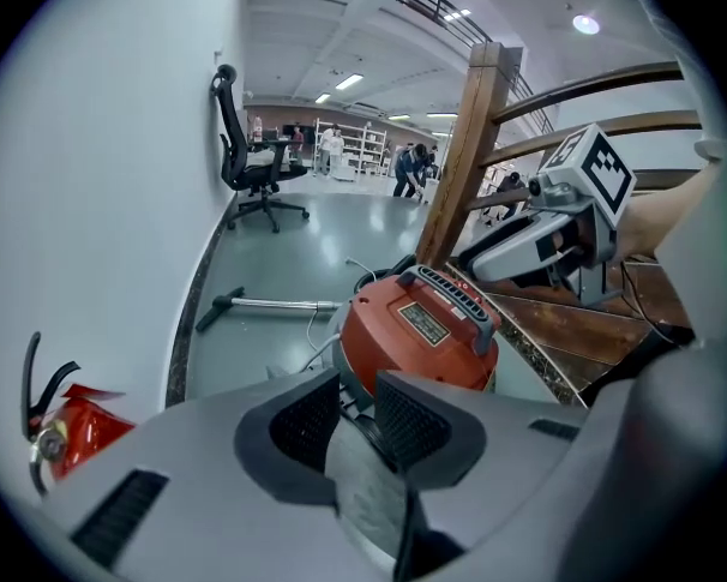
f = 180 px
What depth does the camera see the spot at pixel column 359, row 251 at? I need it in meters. 1.19 meters
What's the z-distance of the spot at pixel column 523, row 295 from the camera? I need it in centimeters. 71 centimeters
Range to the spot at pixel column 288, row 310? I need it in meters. 0.70 meters
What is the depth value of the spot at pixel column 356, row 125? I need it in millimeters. 4225 millimeters
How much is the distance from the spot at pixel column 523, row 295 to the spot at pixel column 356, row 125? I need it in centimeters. 615 centimeters
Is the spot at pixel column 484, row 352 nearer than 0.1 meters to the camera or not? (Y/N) N
